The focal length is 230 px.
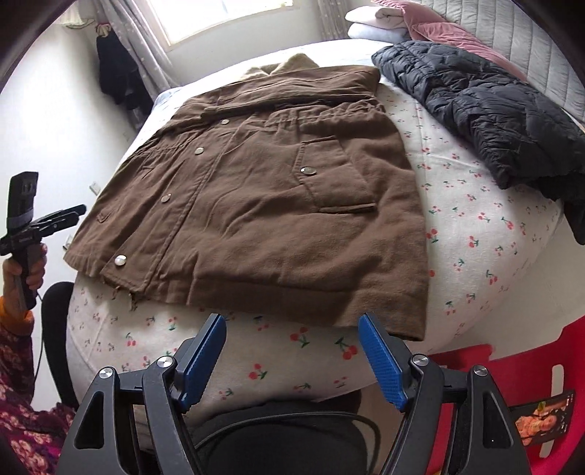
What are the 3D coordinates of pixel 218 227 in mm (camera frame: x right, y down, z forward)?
(-69, -19, 198)

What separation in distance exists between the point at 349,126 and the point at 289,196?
13.3cm

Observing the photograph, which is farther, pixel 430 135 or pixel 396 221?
pixel 430 135

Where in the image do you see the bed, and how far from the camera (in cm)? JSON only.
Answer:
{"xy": [471, 234], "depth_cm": 15.7}

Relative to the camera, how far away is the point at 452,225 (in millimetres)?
168

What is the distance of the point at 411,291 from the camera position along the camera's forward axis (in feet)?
0.445

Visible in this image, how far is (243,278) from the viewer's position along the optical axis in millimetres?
162

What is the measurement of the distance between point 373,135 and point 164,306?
292 mm

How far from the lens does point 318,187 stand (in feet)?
0.654

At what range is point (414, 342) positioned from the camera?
14.1 centimetres

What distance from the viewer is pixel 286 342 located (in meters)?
0.151

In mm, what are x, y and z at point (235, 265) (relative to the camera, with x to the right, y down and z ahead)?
(-44, 13, 167)

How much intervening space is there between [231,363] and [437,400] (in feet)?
0.464

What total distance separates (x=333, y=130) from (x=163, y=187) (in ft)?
0.766

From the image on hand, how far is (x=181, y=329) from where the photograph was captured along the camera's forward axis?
0.550 feet

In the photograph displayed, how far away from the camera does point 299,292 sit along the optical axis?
0.153 metres

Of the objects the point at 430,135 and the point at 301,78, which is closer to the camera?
the point at 430,135
